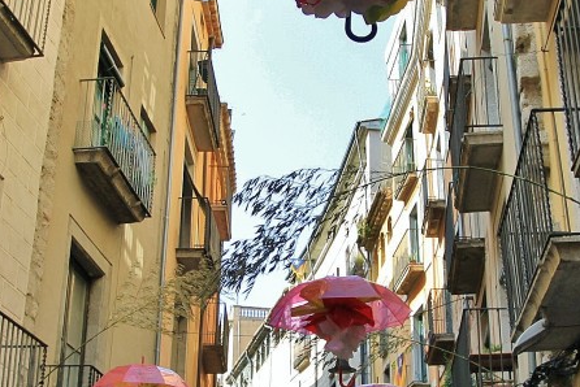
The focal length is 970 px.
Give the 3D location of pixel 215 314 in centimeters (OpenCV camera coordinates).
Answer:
(-177, 288, 2283)

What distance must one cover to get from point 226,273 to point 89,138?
7147 mm

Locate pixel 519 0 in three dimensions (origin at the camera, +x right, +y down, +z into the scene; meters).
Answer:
(2.08, -1.75, 8.76)

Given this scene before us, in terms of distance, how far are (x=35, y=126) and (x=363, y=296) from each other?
460cm

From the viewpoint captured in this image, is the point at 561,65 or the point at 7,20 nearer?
the point at 561,65

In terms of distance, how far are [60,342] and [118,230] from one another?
8.18 ft

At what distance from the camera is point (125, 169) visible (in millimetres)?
12779

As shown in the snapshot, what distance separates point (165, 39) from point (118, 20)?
3122mm

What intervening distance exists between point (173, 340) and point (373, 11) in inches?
553

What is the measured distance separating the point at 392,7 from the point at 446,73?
1475 centimetres

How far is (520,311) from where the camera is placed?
7844 millimetres

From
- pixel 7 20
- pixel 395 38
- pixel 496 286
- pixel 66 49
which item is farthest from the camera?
pixel 395 38

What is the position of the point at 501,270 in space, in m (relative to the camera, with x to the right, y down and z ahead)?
(2.83, 1.04, 12.85)

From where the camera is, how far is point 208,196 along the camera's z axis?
77.3 ft

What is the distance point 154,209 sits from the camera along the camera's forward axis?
15.6 metres

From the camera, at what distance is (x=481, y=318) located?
1515 centimetres

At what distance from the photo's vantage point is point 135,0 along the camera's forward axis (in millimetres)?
14707

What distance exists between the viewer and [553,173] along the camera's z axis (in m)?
9.03

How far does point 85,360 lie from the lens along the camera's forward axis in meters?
11.7

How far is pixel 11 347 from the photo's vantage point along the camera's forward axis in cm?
857

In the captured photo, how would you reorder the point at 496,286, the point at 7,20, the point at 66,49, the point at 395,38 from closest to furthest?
1. the point at 7,20
2. the point at 66,49
3. the point at 496,286
4. the point at 395,38

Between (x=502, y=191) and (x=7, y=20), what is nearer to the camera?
(x=7, y=20)
